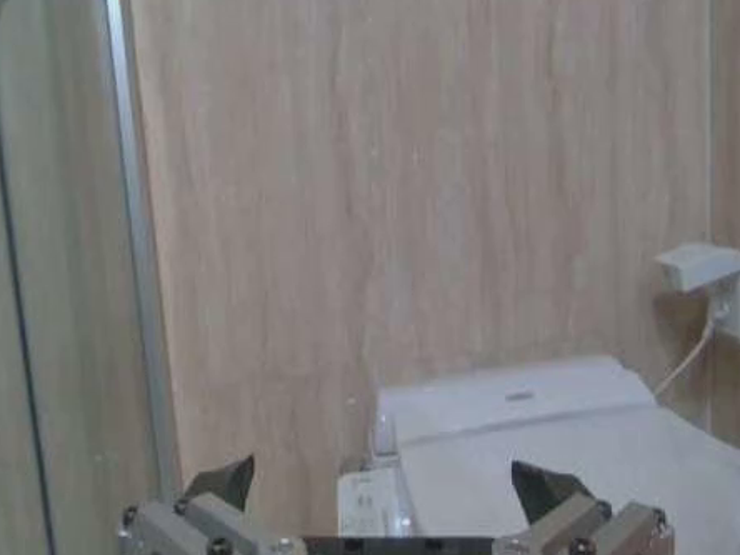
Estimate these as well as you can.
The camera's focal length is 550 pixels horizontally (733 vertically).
What's the depth of the spot at pixel <689, 137> in this frame? Reply in plain English. As far as I can tell, the spot at pixel <689, 137> is 103.5 centimeters from the camera.
Can you tell how far the spot at pixel <542, 454> is from the camera? Reply in plain English. The z-distance from the camera to the spot at pixel <542, 454> is 68.0 centimeters.
What's the distance from my viewpoint to the spot at pixel <704, 357>? Reply in plain English. As far as I can tell, the spot at pixel <704, 357> is 105.4 centimeters from the camera.
Is the spot at pixel <537, 367> more in the foreground than the spot at pixel <592, 295>? yes
Give the depth of the spot at pixel <187, 355> relative to the camera. Reply in plain English. Relative to the camera, the spot at pixel <187, 355> sits at a depth of 99.4 centimeters.
how far the spot at pixel <537, 367> from the spot at pixel <704, 357>
Reply in plain English. The Euclidean distance from the spot at pixel <537, 367> to the spot at pixel <704, 357> measures 42.5 centimeters.
